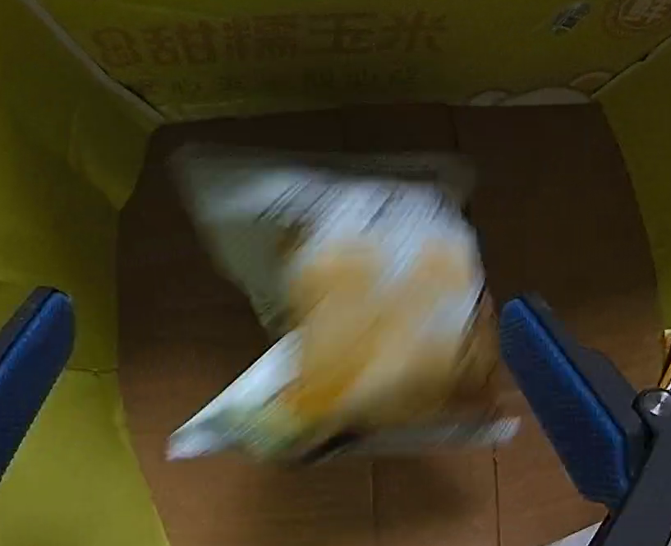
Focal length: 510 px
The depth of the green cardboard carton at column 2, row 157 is 5.2 in.
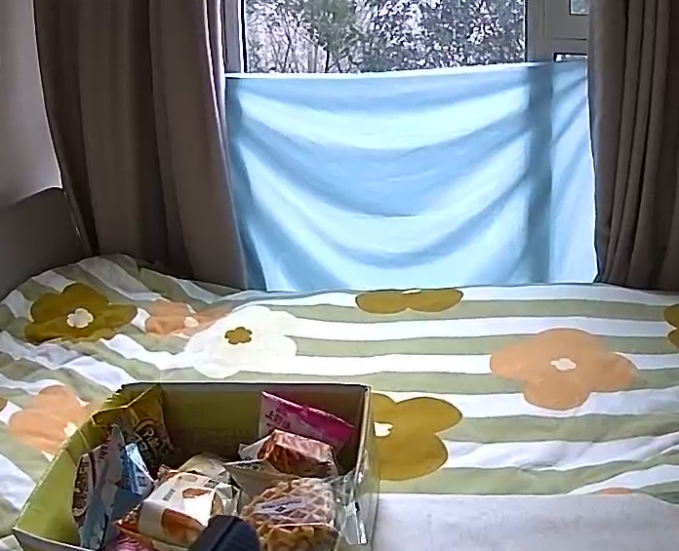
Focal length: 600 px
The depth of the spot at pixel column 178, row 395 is 26.0 in.
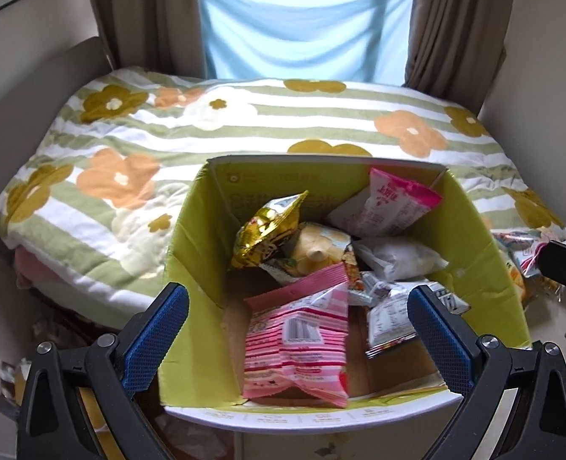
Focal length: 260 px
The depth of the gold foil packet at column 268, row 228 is 9.9 in.
